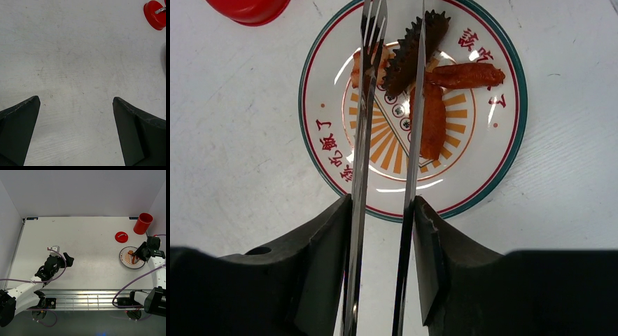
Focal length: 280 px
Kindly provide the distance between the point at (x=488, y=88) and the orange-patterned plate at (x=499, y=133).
3.8 centimeters
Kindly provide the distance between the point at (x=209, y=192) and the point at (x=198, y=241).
8.7 centimeters
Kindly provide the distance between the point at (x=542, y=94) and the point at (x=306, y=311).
23.1 centimeters
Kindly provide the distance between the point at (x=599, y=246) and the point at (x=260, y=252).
27.6 centimeters
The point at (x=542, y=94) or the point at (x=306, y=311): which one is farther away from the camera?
The point at (x=542, y=94)
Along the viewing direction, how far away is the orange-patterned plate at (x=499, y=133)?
22.5 centimeters
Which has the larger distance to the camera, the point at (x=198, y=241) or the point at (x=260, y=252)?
The point at (x=198, y=241)
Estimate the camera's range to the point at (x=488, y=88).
22.3 centimeters
